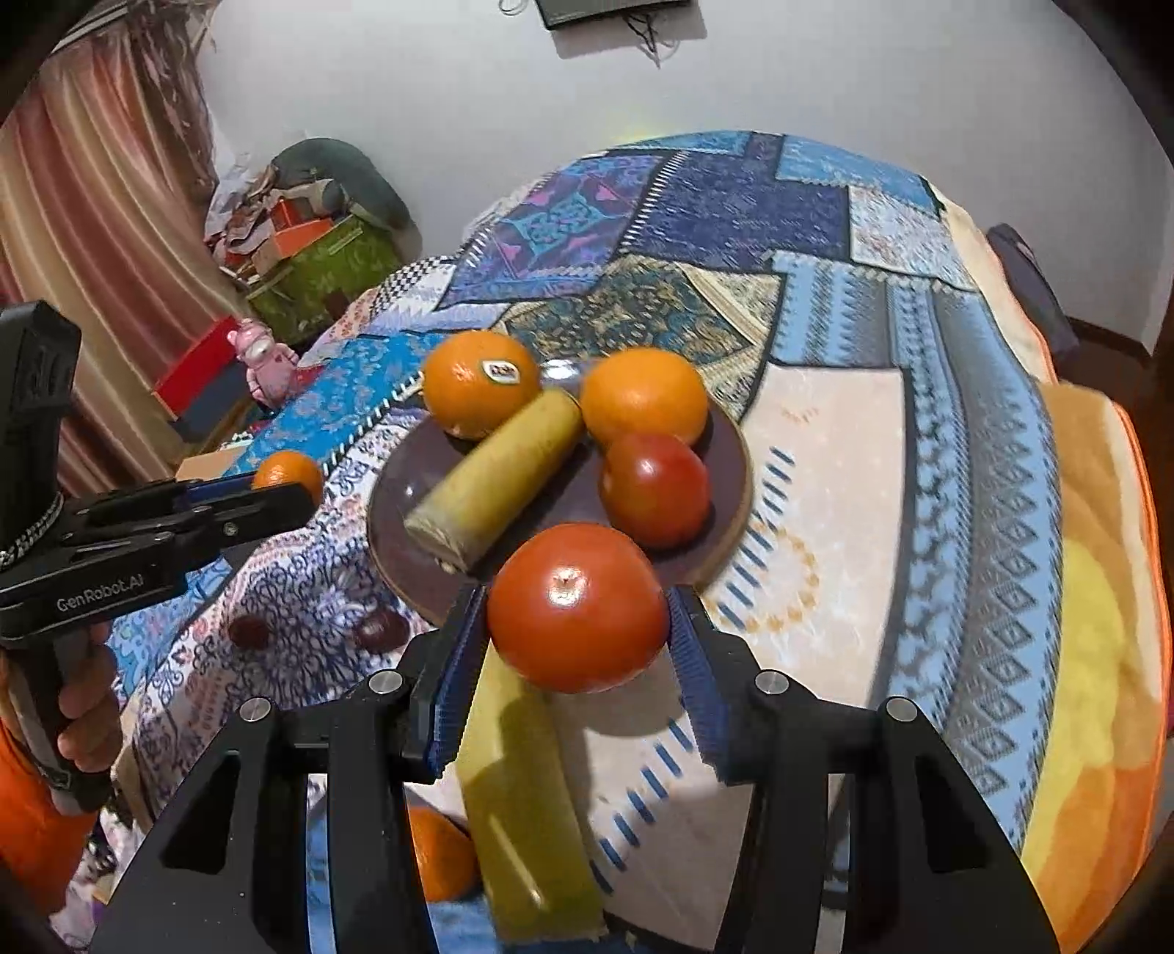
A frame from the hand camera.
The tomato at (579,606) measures 4 centimetres across.
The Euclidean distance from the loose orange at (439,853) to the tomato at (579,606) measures 10 centimetres.
